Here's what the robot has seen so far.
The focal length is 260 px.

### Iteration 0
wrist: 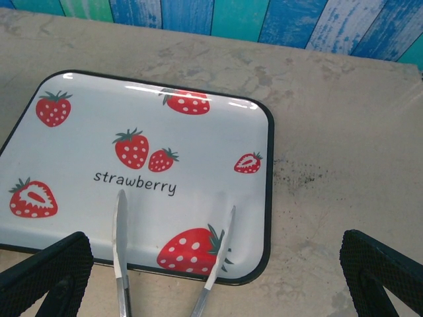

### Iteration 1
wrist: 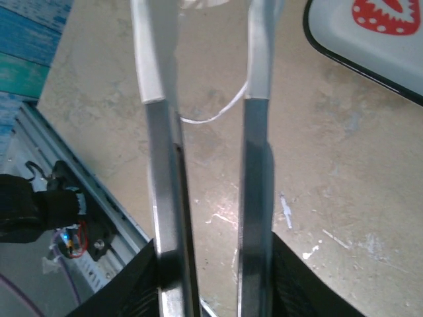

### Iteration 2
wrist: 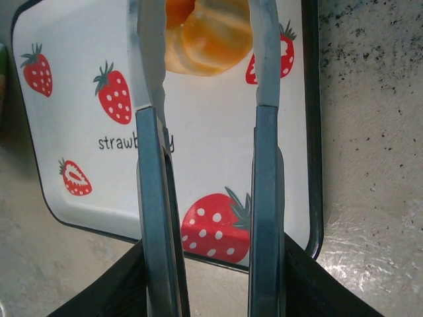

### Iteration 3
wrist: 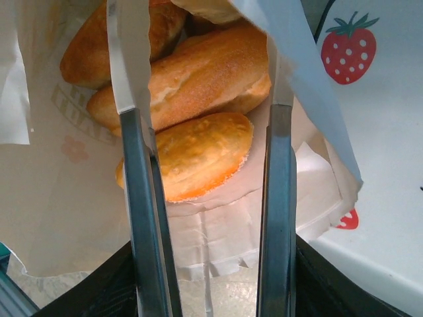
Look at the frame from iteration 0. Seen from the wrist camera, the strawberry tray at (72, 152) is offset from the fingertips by 19.5 cm to the left.
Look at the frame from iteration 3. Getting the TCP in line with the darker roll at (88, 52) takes 9.9 cm to the left and 5.2 cm up.
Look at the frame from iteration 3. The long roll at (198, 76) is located 12.9 cm from the end effector's fingertips.
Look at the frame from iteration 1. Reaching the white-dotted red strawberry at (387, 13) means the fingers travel 14.8 cm to the right, 8.0 cm up and 18.6 cm forward.
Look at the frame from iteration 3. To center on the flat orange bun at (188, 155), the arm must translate left.
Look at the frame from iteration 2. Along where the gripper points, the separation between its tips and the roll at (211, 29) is 9.5 cm.
